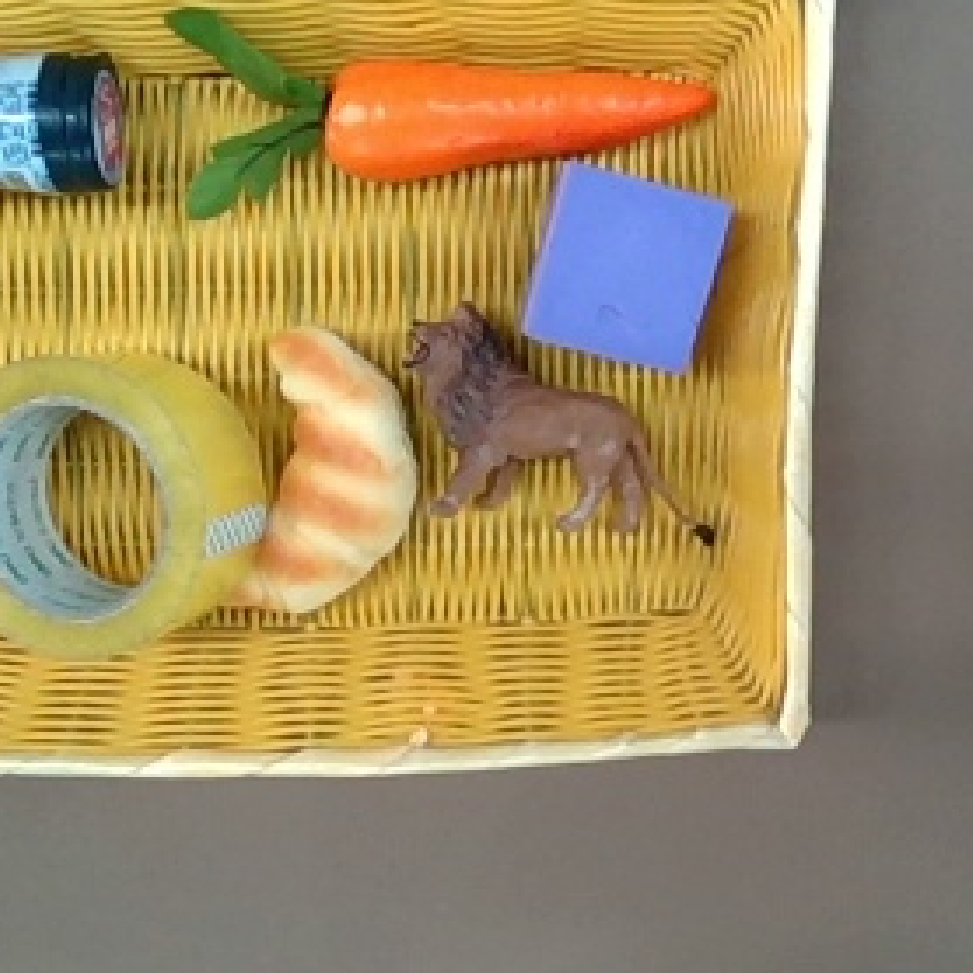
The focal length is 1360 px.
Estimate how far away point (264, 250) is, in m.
0.526
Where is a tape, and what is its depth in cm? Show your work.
Location: (19, 572)
Endpoints: (92, 360), (103, 657)
Size in pixels = √((103 − 92)² + (657 − 360)²) = 297 px
Real size ≈ 10.8 cm
Depth = focal length × real size / size in pixels = 1360 × 10.8 / 297 = 49.5 cm
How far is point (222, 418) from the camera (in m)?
0.507
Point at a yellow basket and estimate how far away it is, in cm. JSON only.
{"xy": [509, 642], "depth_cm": 55.5}
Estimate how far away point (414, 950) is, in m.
0.603
